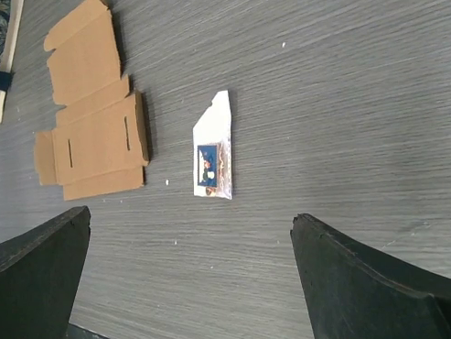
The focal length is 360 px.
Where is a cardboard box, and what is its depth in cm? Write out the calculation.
Pixel: (94, 155)
Edges: (73, 11), (96, 194)
Span in pixels = √((96 - 73)² + (194 - 11)²) = 184 px
True span ≈ 23.5 cm
Distance from the camera = focal length · true span / span in pixels = 360 · 23.5 / 184 = 46.0 cm
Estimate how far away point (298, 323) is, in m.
0.280
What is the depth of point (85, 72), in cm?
45.8
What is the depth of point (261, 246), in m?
0.300
